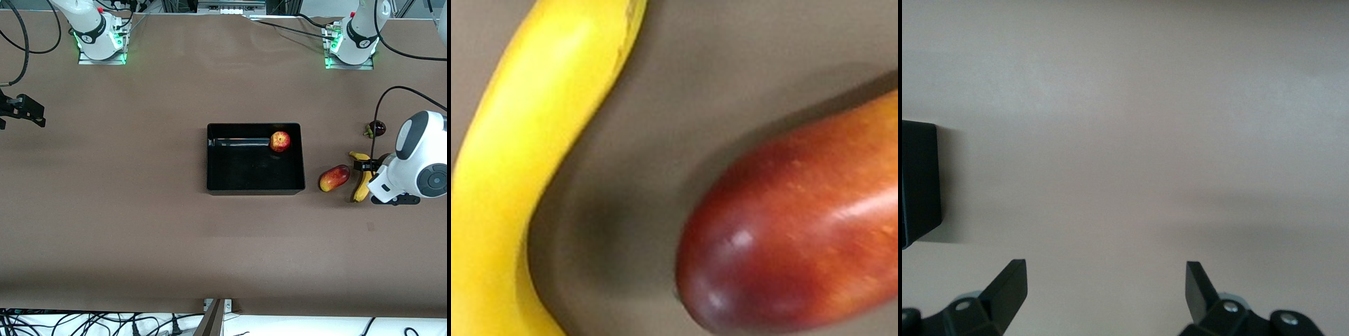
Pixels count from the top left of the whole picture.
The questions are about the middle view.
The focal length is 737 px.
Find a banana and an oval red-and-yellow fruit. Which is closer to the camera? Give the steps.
Banana: pixel (521, 187), depth ≈ 24.8 cm
Oval red-and-yellow fruit: pixel (849, 206), depth ≈ 22.2 cm
Comparison: 22.2 < 24.8
Closer to the camera: oval red-and-yellow fruit
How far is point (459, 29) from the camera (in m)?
0.259
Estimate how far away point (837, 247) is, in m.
0.227
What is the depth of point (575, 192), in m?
0.289
